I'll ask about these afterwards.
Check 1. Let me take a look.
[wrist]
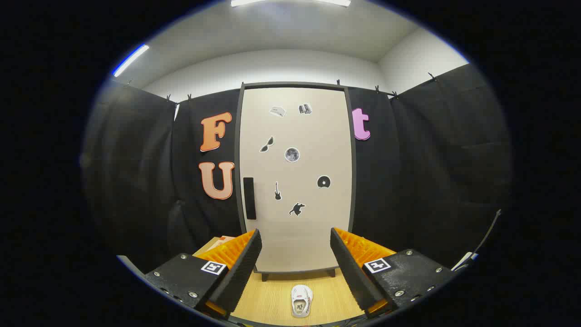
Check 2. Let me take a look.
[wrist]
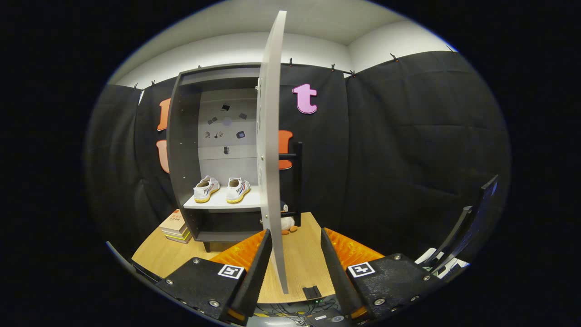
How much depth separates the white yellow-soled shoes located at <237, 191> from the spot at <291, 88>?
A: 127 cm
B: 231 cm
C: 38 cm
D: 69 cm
C
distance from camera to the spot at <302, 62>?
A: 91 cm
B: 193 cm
A
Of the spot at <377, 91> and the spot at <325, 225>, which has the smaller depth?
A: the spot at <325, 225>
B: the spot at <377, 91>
B
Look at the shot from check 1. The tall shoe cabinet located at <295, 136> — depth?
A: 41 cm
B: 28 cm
A
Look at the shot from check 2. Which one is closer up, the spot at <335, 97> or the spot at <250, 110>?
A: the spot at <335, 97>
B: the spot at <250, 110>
B
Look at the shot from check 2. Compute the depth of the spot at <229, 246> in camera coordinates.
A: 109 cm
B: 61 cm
B
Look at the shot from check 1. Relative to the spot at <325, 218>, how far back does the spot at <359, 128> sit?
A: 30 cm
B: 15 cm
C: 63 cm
C
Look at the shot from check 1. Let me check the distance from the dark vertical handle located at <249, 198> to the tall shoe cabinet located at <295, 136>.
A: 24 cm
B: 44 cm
A
